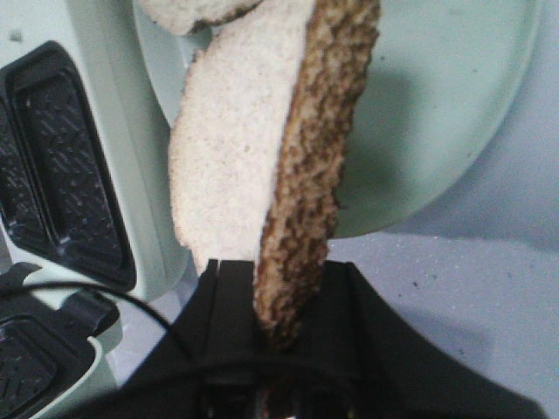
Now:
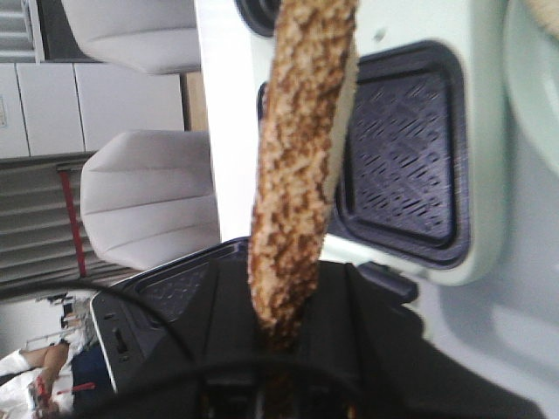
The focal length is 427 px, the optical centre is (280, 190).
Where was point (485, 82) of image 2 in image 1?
[106, 88]
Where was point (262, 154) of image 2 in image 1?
moved
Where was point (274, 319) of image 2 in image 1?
moved
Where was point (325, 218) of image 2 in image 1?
moved
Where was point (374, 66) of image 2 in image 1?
[25, 72]
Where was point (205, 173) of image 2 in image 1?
hidden
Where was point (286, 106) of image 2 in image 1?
moved
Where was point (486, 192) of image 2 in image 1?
[137, 206]
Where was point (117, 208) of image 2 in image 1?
out of view
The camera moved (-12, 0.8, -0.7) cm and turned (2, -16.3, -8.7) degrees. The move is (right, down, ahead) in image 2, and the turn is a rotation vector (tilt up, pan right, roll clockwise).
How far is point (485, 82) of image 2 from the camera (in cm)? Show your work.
Match in image 1: (106, 88)
Lens distortion: small
Corrected for the turn = (106, 88) rotated by (-2, 16.3, 8.7) degrees = (251, 95)
Shift in x = 251 - 485 = -234 px
Pixels from centre = 251 - 280 = -29 px
Depth = (focal length * move right - pixels from centre * move ahead) / shift = (427 * (-12) - (-29) * (-0.7)) / (-234) = (-5124 - 20.3) / (-234) = -5144.3 / (-234) = 22.0 cm
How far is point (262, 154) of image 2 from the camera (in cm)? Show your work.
Match in image 1: it moved, so can't triangulate
Estimated depth: about 8.7 cm
